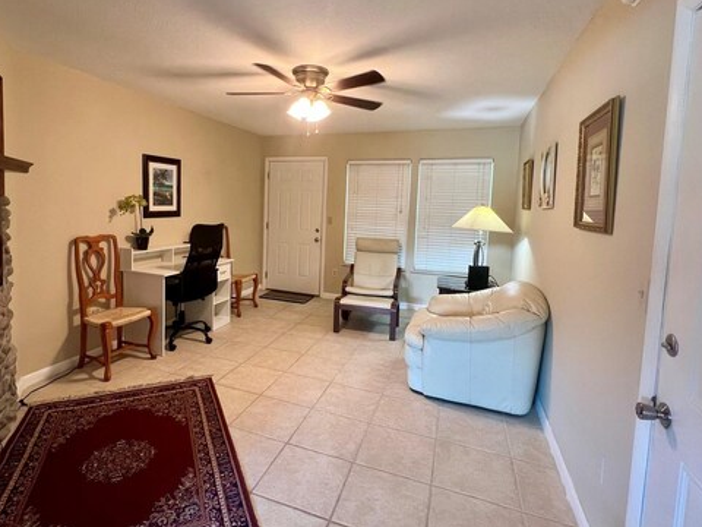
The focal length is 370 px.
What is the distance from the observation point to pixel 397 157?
202 inches

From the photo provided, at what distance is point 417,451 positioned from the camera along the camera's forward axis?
7.80ft

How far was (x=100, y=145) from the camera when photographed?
2.93m

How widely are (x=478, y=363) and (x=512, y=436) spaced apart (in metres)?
0.46

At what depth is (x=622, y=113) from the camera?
5.22 feet

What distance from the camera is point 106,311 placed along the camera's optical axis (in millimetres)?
3056

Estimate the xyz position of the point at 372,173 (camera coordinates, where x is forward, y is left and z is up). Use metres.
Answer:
(5.26, -0.27, 1.30)

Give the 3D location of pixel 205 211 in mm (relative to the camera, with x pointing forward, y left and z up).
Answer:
(4437, 1838, 660)

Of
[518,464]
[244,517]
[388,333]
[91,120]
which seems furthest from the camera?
[388,333]

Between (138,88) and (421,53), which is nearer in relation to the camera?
(421,53)

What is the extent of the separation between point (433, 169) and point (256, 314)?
118 inches

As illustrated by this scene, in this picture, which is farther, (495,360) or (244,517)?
(495,360)

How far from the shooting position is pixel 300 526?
1782 millimetres

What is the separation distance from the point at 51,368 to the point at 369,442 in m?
2.49

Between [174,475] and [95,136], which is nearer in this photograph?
[174,475]

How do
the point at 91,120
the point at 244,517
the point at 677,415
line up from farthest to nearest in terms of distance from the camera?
the point at 91,120 → the point at 244,517 → the point at 677,415

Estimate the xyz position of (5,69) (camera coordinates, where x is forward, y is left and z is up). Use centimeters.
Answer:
(205, 223, 125)

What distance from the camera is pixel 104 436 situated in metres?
2.19

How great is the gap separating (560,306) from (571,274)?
271 mm

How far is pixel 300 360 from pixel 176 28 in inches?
108

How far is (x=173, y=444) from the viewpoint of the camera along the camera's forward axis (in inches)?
86.7

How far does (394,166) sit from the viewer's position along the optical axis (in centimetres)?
517

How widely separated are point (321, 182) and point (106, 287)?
10.5 feet
